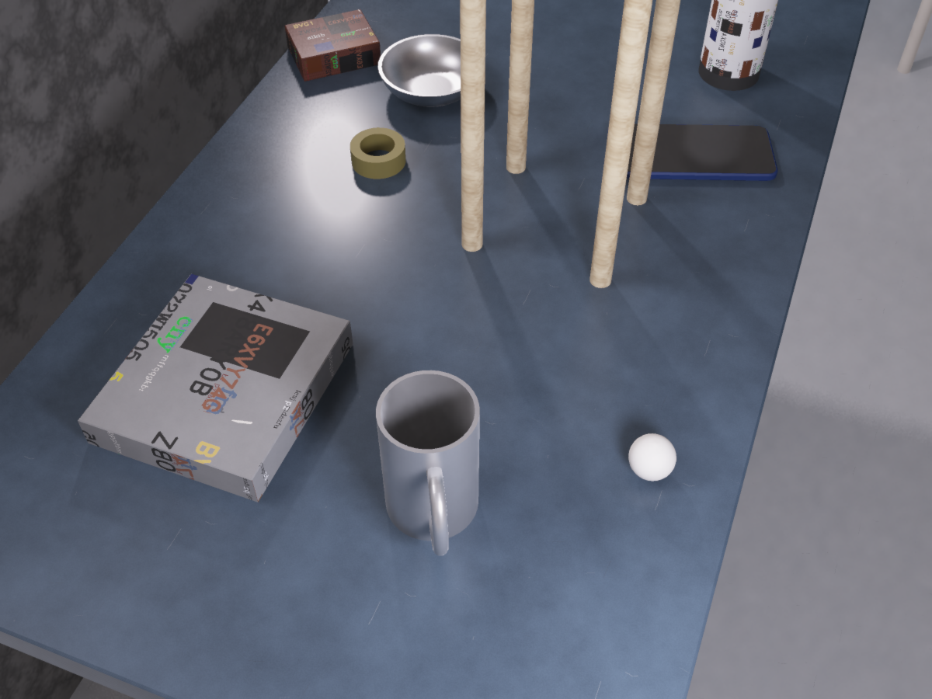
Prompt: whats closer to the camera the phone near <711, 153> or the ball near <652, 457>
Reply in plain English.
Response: The nearer to the camera, of the phone near <711, 153> and the ball near <652, 457>, is the ball.

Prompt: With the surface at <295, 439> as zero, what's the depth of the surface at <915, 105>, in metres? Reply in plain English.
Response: How much farther the surface at <915, 105> is than the surface at <295, 439> from the camera: 1.536 meters.

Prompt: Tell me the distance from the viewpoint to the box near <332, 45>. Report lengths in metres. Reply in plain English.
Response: Along the camera's viewing axis, the box near <332, 45> is 1.064 meters out.

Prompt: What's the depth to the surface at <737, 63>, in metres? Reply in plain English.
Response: In this image, the depth of the surface at <737, 63> is roughly 1.035 meters.

